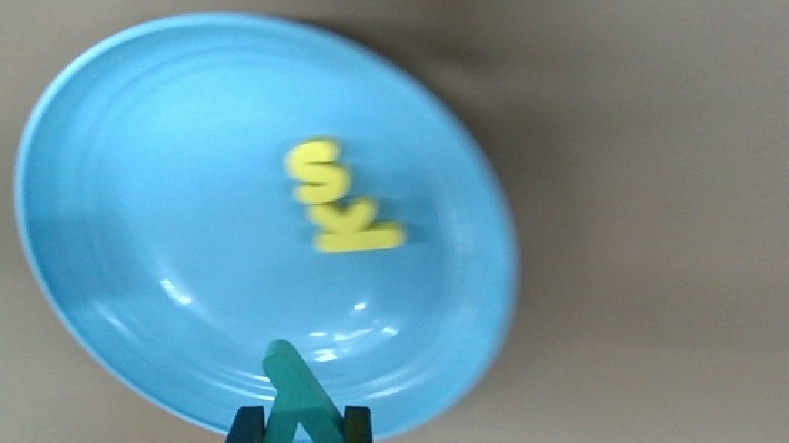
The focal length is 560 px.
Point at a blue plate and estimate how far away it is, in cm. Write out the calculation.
Pixel: (161, 208)
Endpoints: (15, 214), (514, 236)
Span in the image = sqrt((514 - 15)^2 + (236 - 214)^2) = 499 px
True span ≈ 19.0 cm
Depth = focal length * true span / span in the image = 560 * 19.0 / 499 = 21.3 cm
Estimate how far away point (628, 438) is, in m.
0.257
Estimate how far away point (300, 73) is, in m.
0.183
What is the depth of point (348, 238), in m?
0.214
